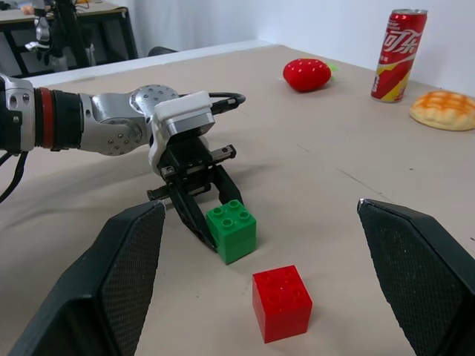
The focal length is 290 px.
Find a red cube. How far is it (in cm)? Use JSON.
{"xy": [280, 298], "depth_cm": 17.7}
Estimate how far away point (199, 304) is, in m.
0.220
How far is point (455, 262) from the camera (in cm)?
6.2
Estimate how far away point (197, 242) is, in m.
0.271
